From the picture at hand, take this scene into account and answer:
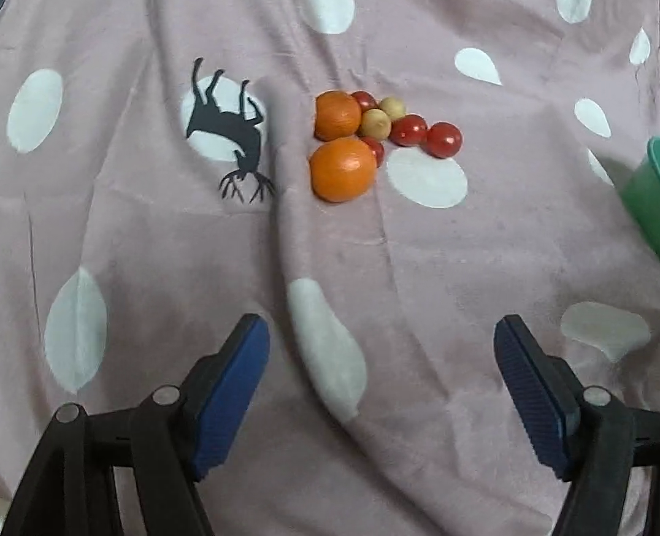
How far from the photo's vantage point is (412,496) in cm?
14.1

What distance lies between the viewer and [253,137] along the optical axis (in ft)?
0.817

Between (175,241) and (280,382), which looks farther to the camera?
(175,241)

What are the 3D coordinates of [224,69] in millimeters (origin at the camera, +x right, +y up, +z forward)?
(-82, 141, 241)

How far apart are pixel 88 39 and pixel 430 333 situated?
341 millimetres

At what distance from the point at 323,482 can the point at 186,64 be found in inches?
10.57

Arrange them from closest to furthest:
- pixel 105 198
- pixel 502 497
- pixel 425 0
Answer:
pixel 502 497, pixel 105 198, pixel 425 0

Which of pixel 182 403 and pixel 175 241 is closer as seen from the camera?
pixel 182 403

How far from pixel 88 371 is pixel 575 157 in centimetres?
41.4

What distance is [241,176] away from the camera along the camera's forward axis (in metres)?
0.241

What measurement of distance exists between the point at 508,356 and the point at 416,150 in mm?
238

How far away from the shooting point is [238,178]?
241 mm

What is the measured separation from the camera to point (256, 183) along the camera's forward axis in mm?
243

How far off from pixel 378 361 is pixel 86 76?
0.958ft

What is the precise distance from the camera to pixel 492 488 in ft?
0.513

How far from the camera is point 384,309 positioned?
0.696 feet

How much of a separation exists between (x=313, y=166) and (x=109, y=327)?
0.516 feet

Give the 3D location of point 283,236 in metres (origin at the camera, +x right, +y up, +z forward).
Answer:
(-0.025, 0.016, 0.198)

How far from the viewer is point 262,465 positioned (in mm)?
156

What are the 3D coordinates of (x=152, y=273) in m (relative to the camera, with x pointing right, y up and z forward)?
(-0.101, -0.006, 0.196)

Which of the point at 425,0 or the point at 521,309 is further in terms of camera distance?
the point at 425,0

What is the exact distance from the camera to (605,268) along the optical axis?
24.1 centimetres

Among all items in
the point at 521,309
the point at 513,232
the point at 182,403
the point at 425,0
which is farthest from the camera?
the point at 425,0
